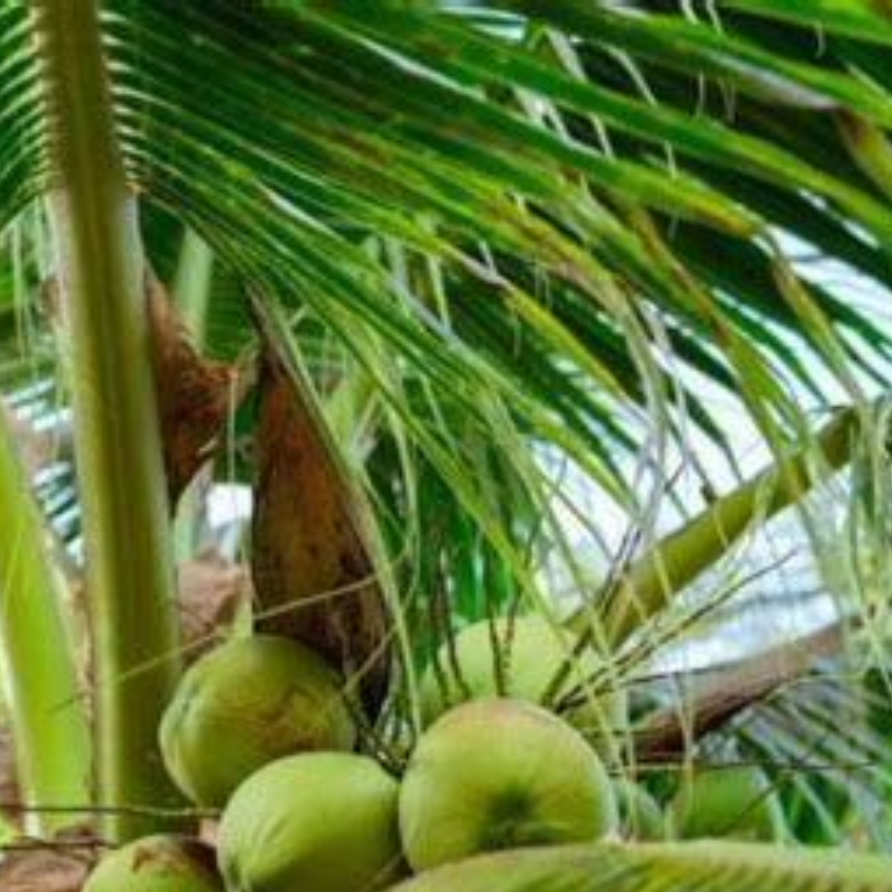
depth from camera for point column 236, row 50
(a) 1.49 metres (b) 3.23 metres
Answer:
(b)
Depth-wise, which is further back, the brown dried leaf at pixel column 313, row 533 or the coconut stem at pixel column 8, row 571?
(a) the coconut stem (b) the brown dried leaf
Answer:
(a)
Judging from the image, how far is the coconut cluster at pixel column 358, row 806 from the coconut stem at pixel column 8, row 571?
(a) 1.05 metres (b) 0.49 metres (c) 0.23 metres
Answer:
(a)
Please tell me the depth of the coconut cluster at pixel column 358, row 806 as seen from the camera.
(a) 1.69 metres (b) 0.86 metres (c) 3.34 metres
Answer:
(c)
Less than 2 metres from the camera: is that where point column 306, row 439 is?
(a) Yes (b) No
Answer:
(b)
